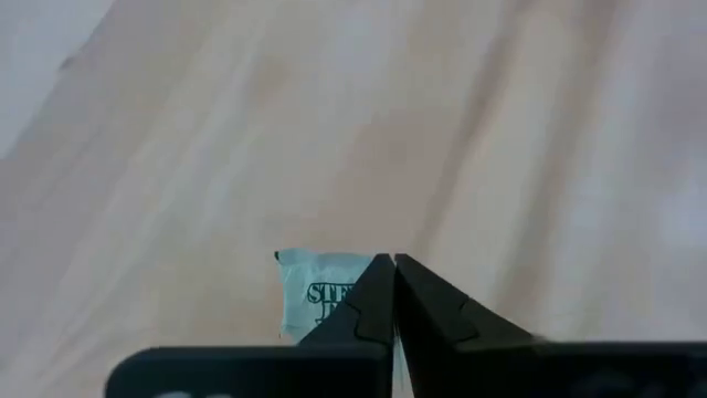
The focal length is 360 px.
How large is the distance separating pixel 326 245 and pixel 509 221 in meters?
0.096

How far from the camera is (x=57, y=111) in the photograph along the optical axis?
0.534ft

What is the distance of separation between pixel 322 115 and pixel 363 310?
129 mm

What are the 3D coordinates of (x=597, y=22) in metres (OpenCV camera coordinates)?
(0.143, -0.107, 0.210)

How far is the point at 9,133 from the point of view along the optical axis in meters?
0.159

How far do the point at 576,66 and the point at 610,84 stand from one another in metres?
0.023

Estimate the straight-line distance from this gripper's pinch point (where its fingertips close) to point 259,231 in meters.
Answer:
0.081

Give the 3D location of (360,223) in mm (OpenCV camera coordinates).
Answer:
(2, 10, 175)

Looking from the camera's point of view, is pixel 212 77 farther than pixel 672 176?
No

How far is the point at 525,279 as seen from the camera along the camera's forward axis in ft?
0.599

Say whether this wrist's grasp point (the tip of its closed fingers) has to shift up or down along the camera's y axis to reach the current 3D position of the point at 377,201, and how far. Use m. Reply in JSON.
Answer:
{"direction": "up", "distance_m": 0.020}

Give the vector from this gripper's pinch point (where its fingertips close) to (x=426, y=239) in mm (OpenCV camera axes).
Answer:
(25, -1, 69)

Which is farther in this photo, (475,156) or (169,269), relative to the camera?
(475,156)

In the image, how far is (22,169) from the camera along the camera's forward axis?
15.8cm

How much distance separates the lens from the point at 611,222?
193 mm

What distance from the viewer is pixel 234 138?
0.172 metres

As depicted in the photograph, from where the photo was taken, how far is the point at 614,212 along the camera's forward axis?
0.637 ft

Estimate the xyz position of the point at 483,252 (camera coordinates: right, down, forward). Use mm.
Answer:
(64, 25, 181)

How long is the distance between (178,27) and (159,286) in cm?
12.6

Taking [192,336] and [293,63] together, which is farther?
[293,63]

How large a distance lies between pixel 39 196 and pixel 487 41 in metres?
0.235

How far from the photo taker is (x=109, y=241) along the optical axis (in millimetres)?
159

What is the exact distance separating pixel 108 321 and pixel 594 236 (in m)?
0.242

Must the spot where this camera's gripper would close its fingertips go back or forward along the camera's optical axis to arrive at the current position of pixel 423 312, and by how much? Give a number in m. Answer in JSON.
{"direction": "back", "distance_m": 0.037}

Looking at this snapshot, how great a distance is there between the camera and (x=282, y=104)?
17.8 centimetres
